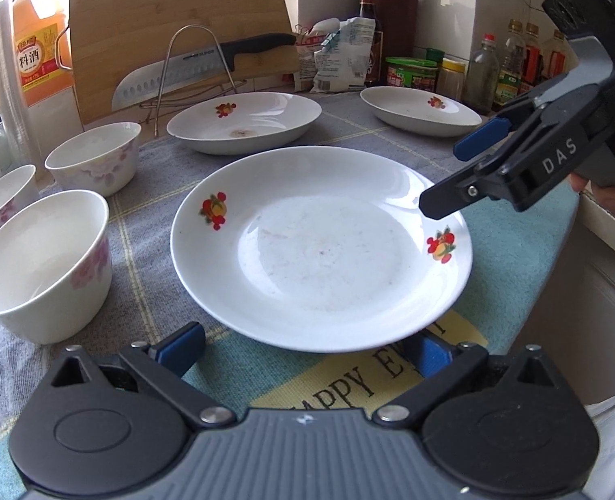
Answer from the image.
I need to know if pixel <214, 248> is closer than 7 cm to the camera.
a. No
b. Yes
a
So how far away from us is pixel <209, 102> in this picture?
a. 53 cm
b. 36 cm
b
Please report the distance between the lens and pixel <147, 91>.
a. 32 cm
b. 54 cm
a
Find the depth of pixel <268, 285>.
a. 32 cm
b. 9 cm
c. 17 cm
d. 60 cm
c
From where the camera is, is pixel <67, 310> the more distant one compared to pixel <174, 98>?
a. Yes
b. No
b
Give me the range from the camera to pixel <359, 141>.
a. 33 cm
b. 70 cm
a
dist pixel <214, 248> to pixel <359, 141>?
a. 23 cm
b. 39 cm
a
